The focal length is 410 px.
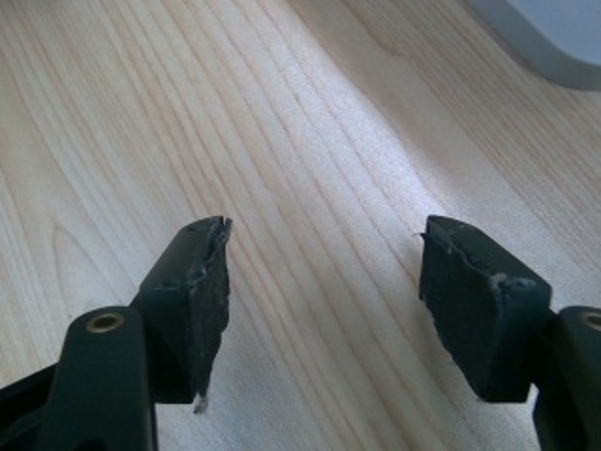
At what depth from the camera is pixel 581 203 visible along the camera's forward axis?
11.5 cm

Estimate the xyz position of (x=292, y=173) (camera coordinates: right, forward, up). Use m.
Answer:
(-0.003, 0.130, 0.016)

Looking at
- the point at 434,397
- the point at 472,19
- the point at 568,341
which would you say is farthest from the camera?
the point at 472,19

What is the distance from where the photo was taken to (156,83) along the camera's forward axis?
0.146 m

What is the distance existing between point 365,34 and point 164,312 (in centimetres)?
11.3

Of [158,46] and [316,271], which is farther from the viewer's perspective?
[158,46]

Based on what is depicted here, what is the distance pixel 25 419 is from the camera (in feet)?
0.204

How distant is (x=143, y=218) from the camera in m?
0.136

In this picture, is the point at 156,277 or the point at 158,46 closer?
the point at 156,277

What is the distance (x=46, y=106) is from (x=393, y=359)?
0.502ft

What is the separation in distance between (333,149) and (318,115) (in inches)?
0.51

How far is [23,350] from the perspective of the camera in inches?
5.27

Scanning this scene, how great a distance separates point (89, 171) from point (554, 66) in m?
0.153

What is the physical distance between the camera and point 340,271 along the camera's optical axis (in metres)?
0.122

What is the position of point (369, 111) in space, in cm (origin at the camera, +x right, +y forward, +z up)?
(2.2, 13.0, 3.6)

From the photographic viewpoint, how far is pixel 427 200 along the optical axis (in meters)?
0.122

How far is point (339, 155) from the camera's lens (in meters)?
0.129

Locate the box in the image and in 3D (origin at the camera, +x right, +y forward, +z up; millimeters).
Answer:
(592, 38), at (81, 114, 52)
